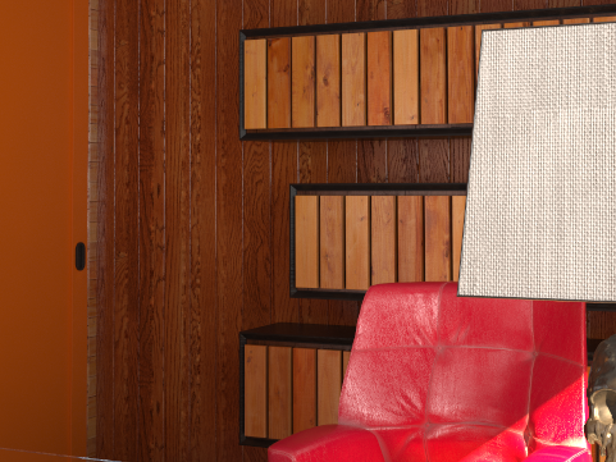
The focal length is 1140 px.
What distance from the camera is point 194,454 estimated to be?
446 centimetres

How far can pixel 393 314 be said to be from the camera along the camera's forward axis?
2815 millimetres

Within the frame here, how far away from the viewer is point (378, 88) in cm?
371

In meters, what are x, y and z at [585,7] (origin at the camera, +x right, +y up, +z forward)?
(0.85, 0.68, 3.40)

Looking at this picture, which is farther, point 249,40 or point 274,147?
point 274,147

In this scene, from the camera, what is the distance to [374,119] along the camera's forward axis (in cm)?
372

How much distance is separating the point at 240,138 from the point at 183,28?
2.26 feet

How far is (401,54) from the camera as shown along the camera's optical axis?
3663mm

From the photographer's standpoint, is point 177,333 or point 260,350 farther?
point 177,333

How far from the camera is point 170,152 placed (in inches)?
176

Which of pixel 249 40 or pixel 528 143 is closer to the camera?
pixel 528 143

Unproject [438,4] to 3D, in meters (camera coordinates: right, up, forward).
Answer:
(0.46, 0.80, 3.93)

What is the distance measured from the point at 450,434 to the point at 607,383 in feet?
5.31

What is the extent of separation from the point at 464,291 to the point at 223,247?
325 cm

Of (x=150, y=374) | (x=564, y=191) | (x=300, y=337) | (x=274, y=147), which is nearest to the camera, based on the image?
(x=564, y=191)

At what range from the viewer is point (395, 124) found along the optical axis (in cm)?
368

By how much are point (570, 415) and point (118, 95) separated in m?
2.63

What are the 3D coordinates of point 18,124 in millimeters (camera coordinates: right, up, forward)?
(-1068, 395, 4228)

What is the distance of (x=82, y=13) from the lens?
451 centimetres

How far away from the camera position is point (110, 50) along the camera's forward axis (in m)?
4.58

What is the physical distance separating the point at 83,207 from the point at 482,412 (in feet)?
7.45

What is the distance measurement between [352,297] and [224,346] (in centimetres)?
78

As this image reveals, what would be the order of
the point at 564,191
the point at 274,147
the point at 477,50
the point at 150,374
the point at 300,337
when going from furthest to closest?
the point at 150,374, the point at 274,147, the point at 300,337, the point at 477,50, the point at 564,191
